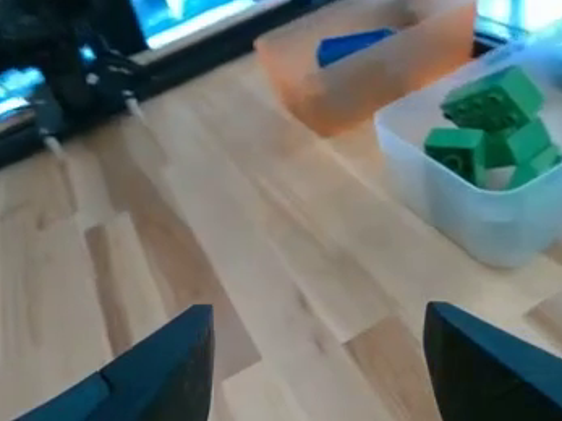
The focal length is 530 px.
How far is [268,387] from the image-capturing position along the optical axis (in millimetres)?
299

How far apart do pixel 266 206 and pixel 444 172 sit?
170 millimetres

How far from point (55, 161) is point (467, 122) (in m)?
0.464

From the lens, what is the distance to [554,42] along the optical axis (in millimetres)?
403

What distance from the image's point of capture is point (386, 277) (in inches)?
13.33

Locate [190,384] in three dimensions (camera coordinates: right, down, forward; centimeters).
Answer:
(-1.5, 2.9, 8.6)

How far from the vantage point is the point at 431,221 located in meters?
0.358

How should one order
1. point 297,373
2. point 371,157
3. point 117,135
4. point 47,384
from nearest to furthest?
point 297,373
point 47,384
point 371,157
point 117,135

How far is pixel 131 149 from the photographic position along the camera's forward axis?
578 millimetres

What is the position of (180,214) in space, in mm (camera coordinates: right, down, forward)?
(-87, 4, 455)

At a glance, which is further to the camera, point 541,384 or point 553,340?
point 553,340

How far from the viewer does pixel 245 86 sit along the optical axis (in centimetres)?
62.2

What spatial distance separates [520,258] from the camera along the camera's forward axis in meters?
0.312

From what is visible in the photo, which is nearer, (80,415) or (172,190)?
(80,415)

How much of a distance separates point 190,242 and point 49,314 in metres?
0.122

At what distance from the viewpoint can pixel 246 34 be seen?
716mm

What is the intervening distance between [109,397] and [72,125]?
2.092 ft

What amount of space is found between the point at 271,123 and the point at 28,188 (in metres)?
0.280

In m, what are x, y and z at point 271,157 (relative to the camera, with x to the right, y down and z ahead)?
(-0.009, -0.048, 0.487)

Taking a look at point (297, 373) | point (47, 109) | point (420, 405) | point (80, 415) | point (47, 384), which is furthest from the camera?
point (47, 109)

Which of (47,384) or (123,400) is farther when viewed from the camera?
(47,384)

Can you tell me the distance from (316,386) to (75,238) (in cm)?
28.3

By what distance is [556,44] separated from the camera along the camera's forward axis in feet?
1.327
